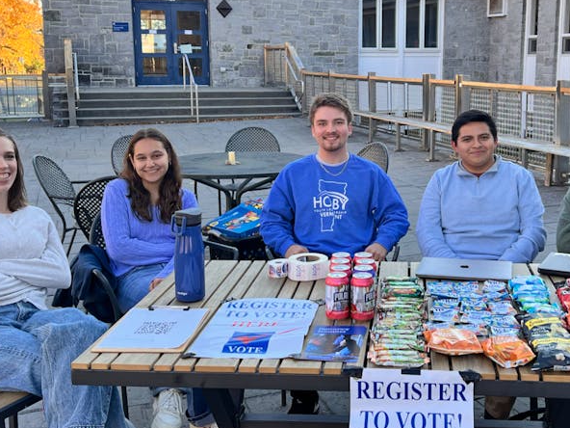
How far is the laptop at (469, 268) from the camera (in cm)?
243.4
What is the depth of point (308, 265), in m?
2.50
